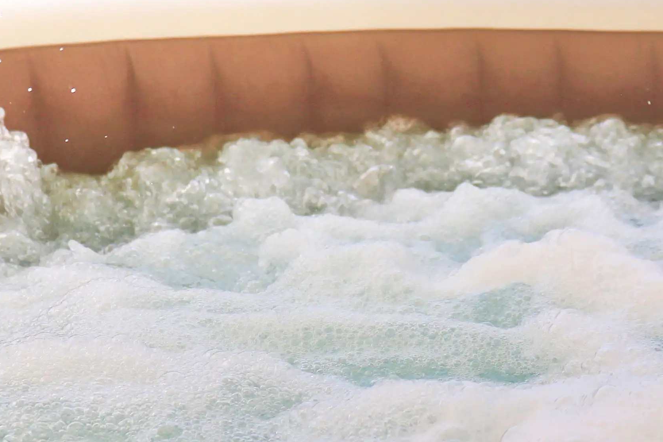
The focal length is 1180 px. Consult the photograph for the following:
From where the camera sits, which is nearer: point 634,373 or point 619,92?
point 634,373

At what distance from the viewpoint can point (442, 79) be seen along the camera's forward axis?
230cm

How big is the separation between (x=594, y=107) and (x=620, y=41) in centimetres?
13

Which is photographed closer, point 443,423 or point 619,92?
point 443,423

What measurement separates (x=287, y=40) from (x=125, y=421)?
1.19 m

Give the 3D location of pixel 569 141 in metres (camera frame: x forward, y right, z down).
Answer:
(2.18, 0.44, -0.15)

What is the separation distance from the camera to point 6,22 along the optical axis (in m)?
2.10

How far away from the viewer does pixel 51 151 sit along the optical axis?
2111 millimetres

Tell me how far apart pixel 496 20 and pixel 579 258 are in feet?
2.60

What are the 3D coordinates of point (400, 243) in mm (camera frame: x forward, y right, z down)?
(1803, 106, 34)

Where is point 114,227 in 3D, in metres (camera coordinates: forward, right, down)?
(1.98, -0.36, 0.01)

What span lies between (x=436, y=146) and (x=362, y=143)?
0.47 ft

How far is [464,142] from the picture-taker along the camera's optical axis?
223 centimetres

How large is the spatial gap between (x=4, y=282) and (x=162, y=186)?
18.5 inches

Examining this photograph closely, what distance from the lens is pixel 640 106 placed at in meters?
2.24

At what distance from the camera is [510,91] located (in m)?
2.30

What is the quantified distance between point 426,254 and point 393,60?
0.66 m

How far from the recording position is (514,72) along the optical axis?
2.29m

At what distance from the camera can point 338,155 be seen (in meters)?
2.23

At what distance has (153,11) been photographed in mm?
2236

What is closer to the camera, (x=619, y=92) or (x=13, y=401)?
(x=13, y=401)
